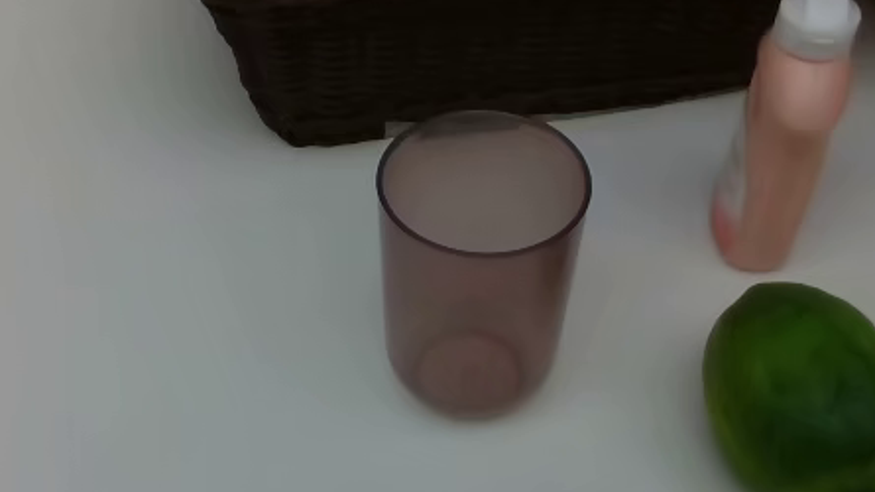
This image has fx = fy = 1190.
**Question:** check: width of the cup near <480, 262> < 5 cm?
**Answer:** nope

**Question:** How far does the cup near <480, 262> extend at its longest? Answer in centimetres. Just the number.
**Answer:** 11.5

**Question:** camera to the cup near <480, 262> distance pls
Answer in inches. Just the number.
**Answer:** 15.4

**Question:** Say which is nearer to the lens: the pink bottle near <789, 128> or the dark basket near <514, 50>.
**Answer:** pink bottle

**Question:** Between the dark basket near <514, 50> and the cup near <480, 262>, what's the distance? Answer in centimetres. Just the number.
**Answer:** 17.3

